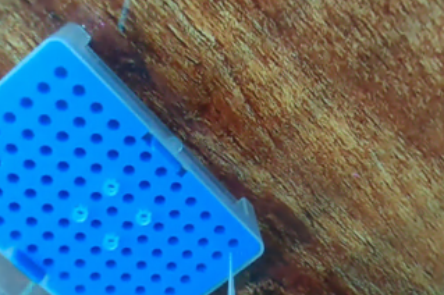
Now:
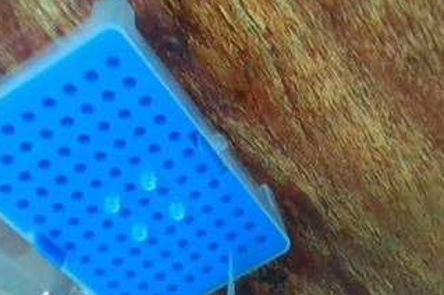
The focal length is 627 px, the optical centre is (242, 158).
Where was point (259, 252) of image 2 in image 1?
[235, 258]
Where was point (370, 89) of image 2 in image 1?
[329, 90]
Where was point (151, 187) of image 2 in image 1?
[114, 193]
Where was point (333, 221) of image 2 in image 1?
[321, 233]
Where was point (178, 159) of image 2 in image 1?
[137, 163]
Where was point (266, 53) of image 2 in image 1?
[220, 64]
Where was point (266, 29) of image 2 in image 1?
[216, 42]
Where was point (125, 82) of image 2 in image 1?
[75, 90]
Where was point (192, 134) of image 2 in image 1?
[146, 136]
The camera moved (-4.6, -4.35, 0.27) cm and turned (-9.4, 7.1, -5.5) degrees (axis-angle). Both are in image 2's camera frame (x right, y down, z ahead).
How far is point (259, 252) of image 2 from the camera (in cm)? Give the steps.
In image 1: (235, 258)
Lens distortion: small
Corrected for the turn = (235, 258) rotated by (9.4, -7.1, 5.5) degrees = (153, 150)
Shift in x = 153 - 259 = -106 px
Pixels from centre = 153 - 242 = -89 px
Depth = (focal length * move right - pixels from centre * move ahead) / shift = (627 * (-4.6) - (-89) * 0.27) / (-106) = (-2884.2 - (-24.03)) / (-106) = -2860.17 / (-106) = 27.0 cm
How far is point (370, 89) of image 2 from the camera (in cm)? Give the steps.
In image 1: (329, 90)
Lens distortion: small
Corrected for the turn = (329, 90) rotated by (9.4, -7.1, 5.5) degrees = (263, -10)
Shift in x = 263 - 370 = -107 px
Pixels from centre = 263 - 242 = 21 px
Depth = (focal length * move right - pixels from centre * move ahead) / shift = (627 * (-4.6) - 21 * 0.27) / (-107) = (-2884.2 - 5.67) / (-107) = -2889.87 / (-107) = 27.0 cm
